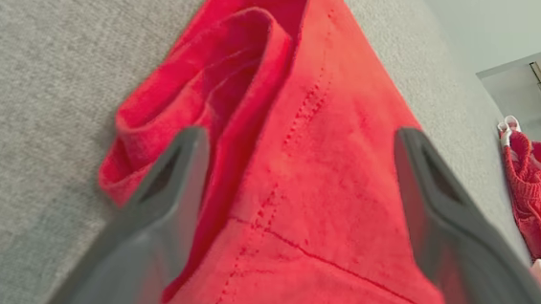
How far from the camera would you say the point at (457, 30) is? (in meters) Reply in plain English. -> The point at (457, 30) appears at a camera distance of 0.858m.
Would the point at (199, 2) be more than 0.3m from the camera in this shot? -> nope
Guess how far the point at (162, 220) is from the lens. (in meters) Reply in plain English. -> From where the picture was taken, the point at (162, 220) is about 0.080m away.
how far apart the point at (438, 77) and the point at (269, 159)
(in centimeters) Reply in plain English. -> The point at (269, 159) lies at a distance from the point at (438, 77) of about 28.9cm.
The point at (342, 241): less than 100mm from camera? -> nope
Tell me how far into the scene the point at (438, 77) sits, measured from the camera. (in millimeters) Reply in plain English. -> The point at (438, 77) has a depth from the camera of 379mm.
